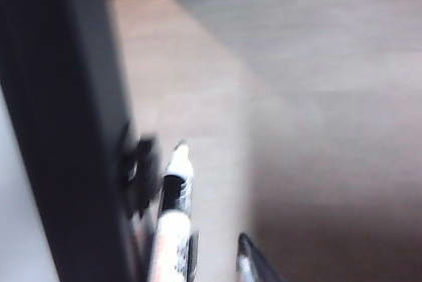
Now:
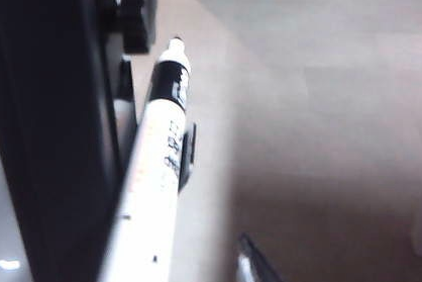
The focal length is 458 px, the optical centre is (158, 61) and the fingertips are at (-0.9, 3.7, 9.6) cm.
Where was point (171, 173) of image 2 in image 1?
[179, 279]
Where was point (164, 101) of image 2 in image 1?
[171, 214]
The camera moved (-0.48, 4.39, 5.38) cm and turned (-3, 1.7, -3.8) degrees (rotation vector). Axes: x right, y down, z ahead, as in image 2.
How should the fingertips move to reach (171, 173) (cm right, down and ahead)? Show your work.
Same point in image 1: (179, 279)
Lens distortion: small
With the camera's turn undone = (179, 279) rotated by (3, -1.7, 3.8) degrees = (152, 251)
Shift in y = 251 - 173 = 78 px
Pixels from centre = 251 - 61 = 190 px
Depth = (focal length × move down - pixels from centre × move ahead) / shift = (458 × 4.39 - 190 × 5.38) / 78 = (2010.62 - 1022.2) / 78 = 988.42 / 78 = 12.7 cm
Right of the camera = (x - centre x) × depth / focal length = (171 - 158) × 12.7 / 458 = 0.4 cm
Down from the camera = (y - centre y) × depth / focal length = (173 - 61) × 12.7 / 458 = 3.1 cm
Offset = (right, down, depth) - fingertips = (0.4, 3.1, 12.7) - (-0.9, 3.7, 9.6) = (1.3, -0.6, 3.1) cm
Between the fingers? no
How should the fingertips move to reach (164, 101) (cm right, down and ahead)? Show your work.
Same point in image 1: (171, 214)
Lens distortion: small
With the camera's turn undone = (171, 214) rotated by (3, -1.7, 3.8) degrees = (148, 188)
Shift in y = 188 - 101 = 87 px
Pixels from centre = 188 - 61 = 127 px
Depth = (focal length × move down - pixels from centre × move ahead) / shift = (458 × 4.39 - 127 × 5.38) / 87 = (2010.62 - 683.26) / 87 = 1327.36 / 87 = 15.3 cm
Right of the camera = (x - centre x) × depth / focal length = (164 - 158) × 15.3 / 458 = 0.2 cm
Down from the camera = (y - centre y) × depth / focal length = (101 - 61) × 15.3 / 458 = 1.3 cm
Offset = (right, down, depth) - fingertips = (0.2, 1.3, 15.3) - (-0.9, 3.7, 9.6) = (1.1, -2.4, 5.7) cm
Between the fingers? no
